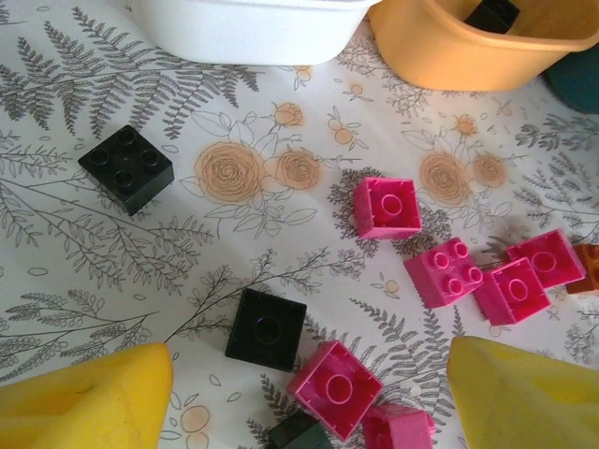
**What's the range from the camera to point (459,210) (inches)?**
9.8in

**What distance is point (119,267) from the camera at (inches)?**
7.1in

**Looking at this photo, what's the depth of point (415,163) (inches)?**
9.9in

**What distance separates point (65,340) from the camera (inches)?**
6.5in

**distance camera point (307,287)
Measure in inches.**
8.0in

**Could you check if point (235,278) is closer to the camera than 5in? Yes or no?**
no

